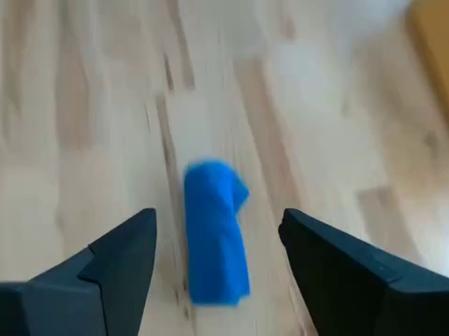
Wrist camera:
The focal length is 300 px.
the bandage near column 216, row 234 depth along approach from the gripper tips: 9.6 cm
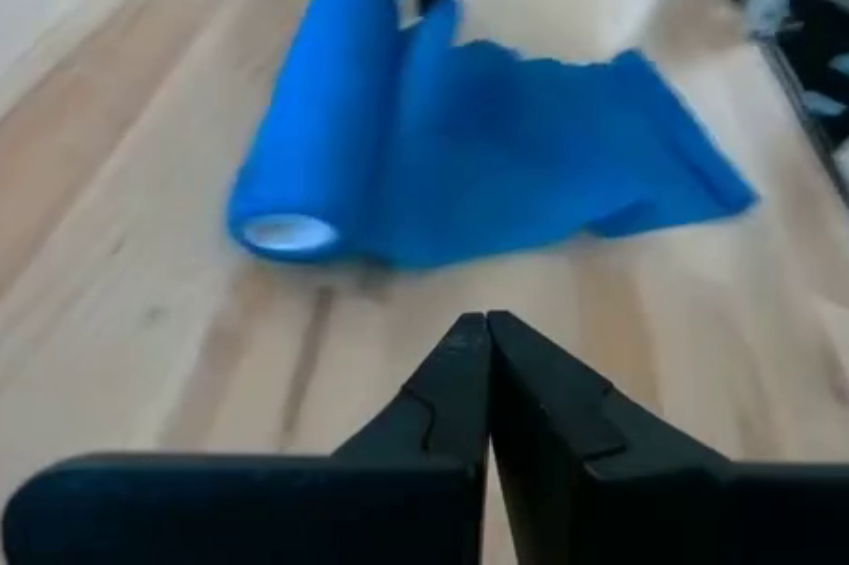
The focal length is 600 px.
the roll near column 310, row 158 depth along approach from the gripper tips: 5.8 cm
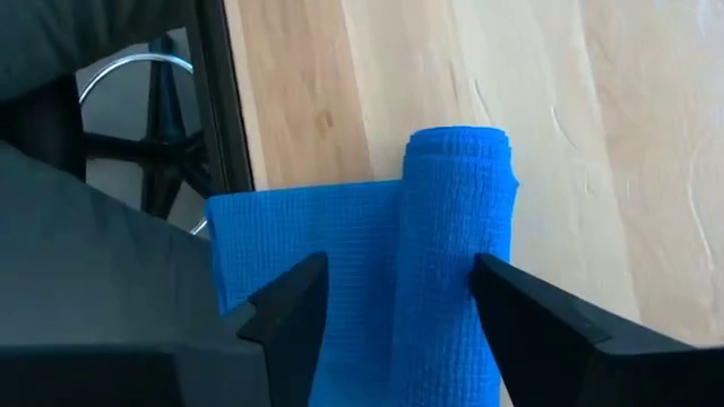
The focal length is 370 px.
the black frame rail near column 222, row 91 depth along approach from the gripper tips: 7.8 cm
